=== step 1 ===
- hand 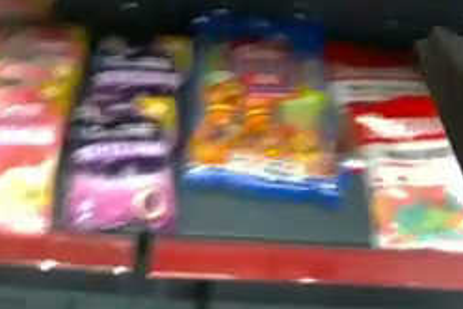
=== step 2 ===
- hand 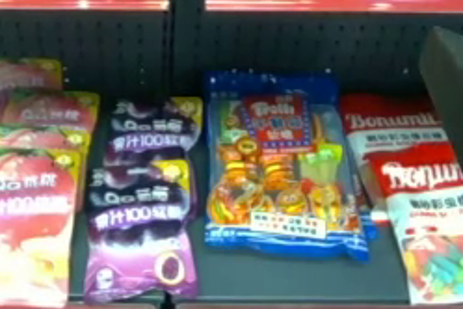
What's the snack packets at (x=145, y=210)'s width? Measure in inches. 3.9
